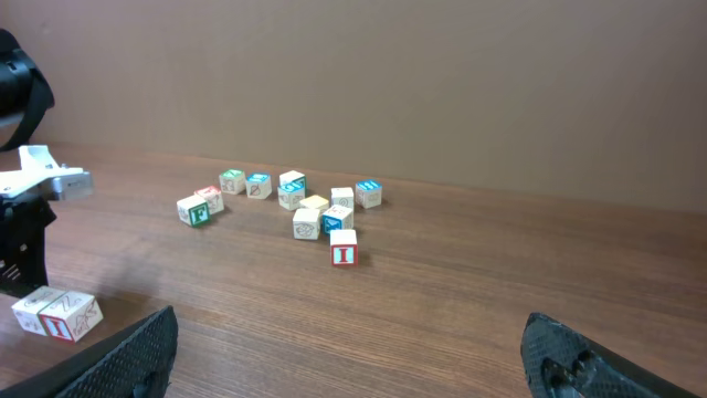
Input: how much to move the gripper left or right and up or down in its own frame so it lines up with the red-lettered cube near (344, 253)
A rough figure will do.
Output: Move the gripper 0.01 m left and 0.15 m down.
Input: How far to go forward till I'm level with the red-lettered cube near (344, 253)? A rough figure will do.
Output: About 0.27 m along the axis.
